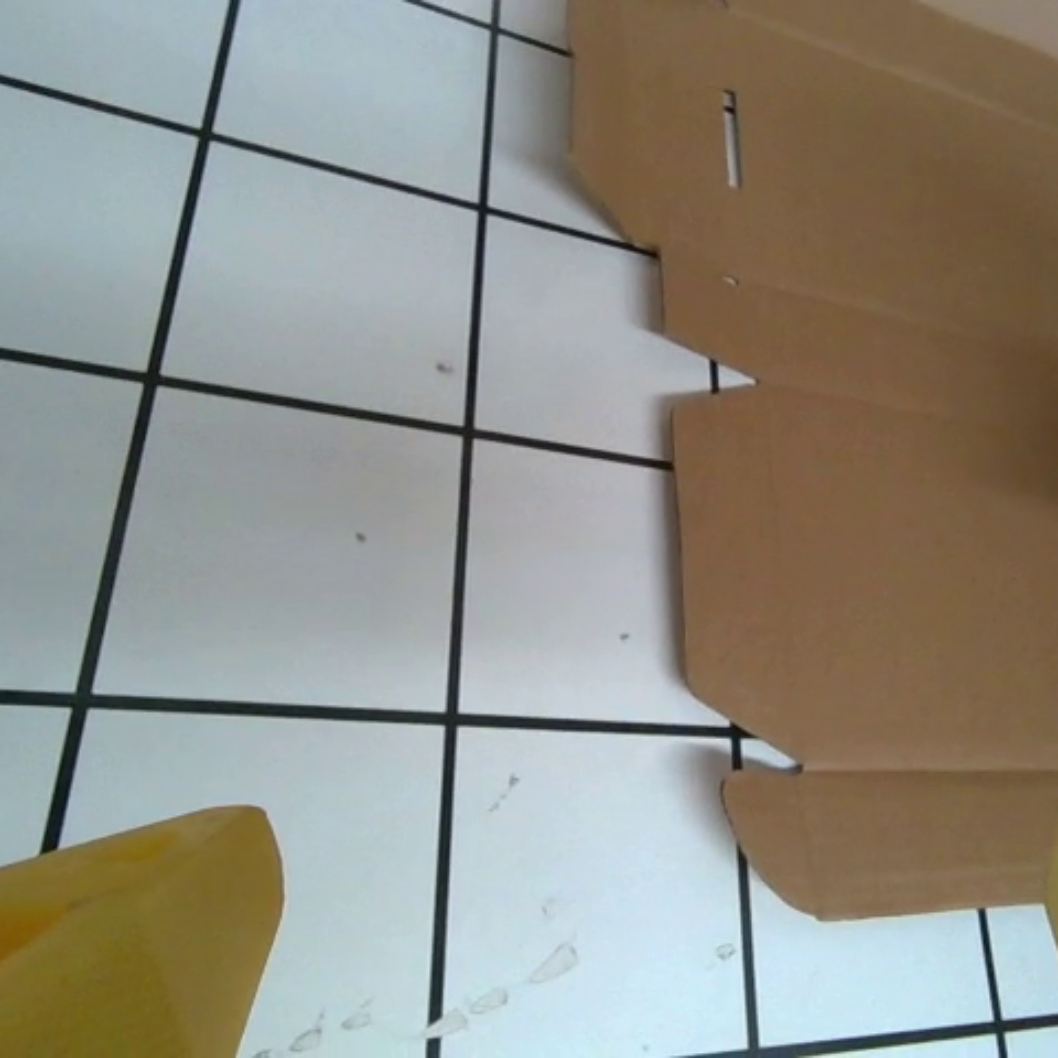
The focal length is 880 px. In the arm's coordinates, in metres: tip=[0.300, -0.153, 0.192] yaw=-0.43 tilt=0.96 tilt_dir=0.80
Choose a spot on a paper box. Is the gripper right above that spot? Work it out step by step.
Paper box: pixel (964, 554)
Spot straight below the gripper: (384, 892)
Offset right in the image ≈ 0.229 m
Offset up in the image ≈ 0.140 m
Image right, in the arm's axes = (cos(yaw), sin(yaw)) = (cos(-0.43), sin(-0.43)) = (0.909, -0.417)
Image up, in the arm's axes = (-sin(yaw), cos(yaw)) = (0.417, 0.909)
Move = offset right × image right + offset up × image up = 0.229 × (0.909, -0.417) + 0.140 × (0.417, 0.909) = (0.267, 0.032) m
Target = tip + move = (0.300, -0.153) + (0.267, 0.032) = (0.567, -0.121) m
Length of the move = √(0.267² + 0.032²) = 0.269 m
Lined up (within 0.02 m)? 0.269 ≥ 0.02, so no
